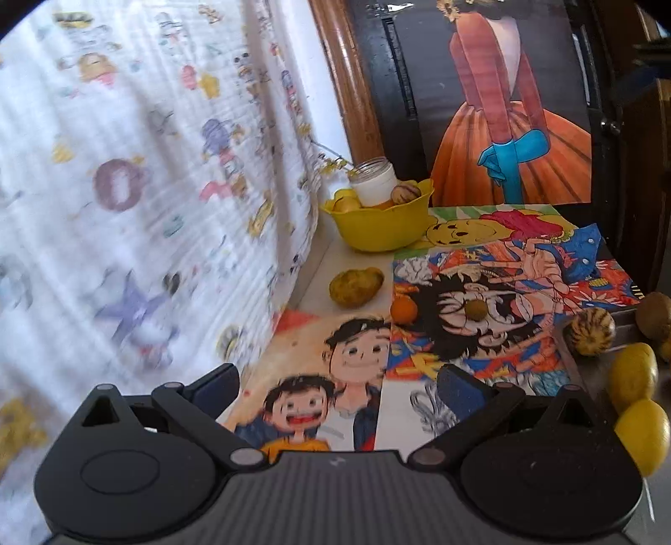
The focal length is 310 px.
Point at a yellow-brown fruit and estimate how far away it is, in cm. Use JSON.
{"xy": [357, 287], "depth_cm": 40.8}
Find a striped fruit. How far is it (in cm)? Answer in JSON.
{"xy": [589, 330], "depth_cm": 22.7}
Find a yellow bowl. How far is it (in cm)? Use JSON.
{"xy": [377, 228], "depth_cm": 51.1}
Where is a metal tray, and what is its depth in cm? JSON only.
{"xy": [585, 372], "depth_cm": 22.6}
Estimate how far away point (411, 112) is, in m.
0.758
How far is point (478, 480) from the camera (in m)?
0.049
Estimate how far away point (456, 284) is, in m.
0.424
